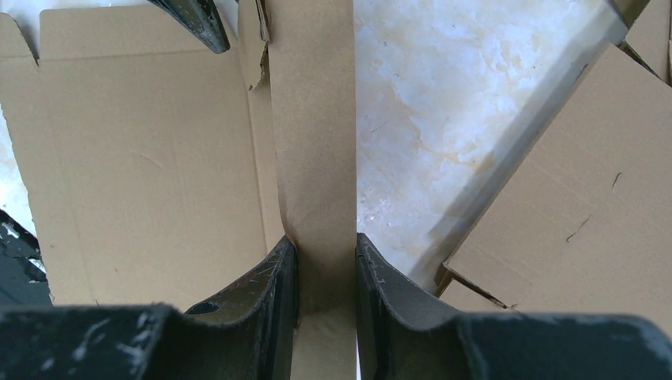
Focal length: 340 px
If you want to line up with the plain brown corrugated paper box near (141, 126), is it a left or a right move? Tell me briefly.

For the plain brown corrugated paper box near (141, 126), it's left.

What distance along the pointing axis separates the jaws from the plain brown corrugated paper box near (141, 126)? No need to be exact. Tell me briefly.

Estimated 105 millimetres.

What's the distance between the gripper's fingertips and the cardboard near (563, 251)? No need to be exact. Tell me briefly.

The cardboard near (563, 251) is 185 millimetres away.

